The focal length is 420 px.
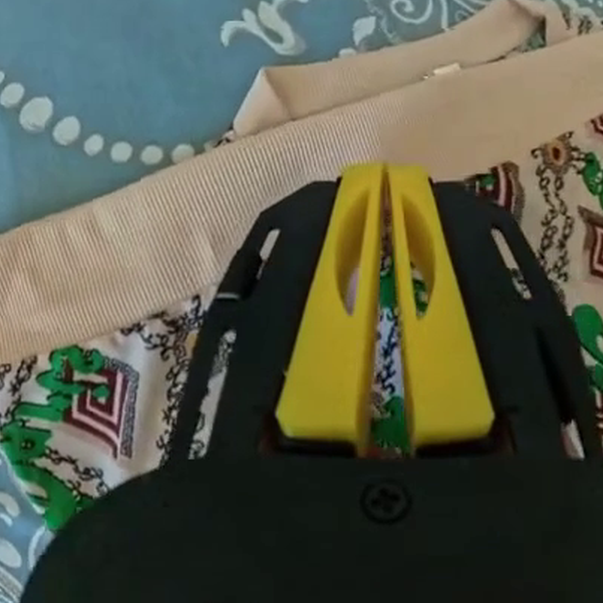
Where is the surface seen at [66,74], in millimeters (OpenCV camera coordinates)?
(-162, -134, 229)

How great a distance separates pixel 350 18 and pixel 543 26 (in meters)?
0.164

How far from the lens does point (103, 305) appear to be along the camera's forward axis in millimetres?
222

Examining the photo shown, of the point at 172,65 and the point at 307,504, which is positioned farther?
the point at 172,65

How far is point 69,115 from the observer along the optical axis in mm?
229

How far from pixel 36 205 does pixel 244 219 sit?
0.427 feet

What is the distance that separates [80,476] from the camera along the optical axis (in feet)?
0.717

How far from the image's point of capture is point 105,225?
224mm

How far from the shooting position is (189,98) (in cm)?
23.5

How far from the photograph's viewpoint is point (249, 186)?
232 millimetres

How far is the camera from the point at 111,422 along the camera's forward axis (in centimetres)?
22.1

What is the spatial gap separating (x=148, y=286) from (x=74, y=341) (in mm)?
52

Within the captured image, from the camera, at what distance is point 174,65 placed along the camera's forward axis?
23.4 centimetres

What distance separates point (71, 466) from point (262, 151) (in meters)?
0.211

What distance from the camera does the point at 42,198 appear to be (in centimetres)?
22.9

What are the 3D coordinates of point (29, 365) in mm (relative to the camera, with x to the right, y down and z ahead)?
(-148, 43, 210)

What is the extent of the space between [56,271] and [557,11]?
402mm

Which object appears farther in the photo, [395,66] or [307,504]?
[395,66]

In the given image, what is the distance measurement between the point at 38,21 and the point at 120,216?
16.6 centimetres

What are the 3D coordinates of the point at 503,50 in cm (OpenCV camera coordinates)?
(14.6, -18.0, 24.4)
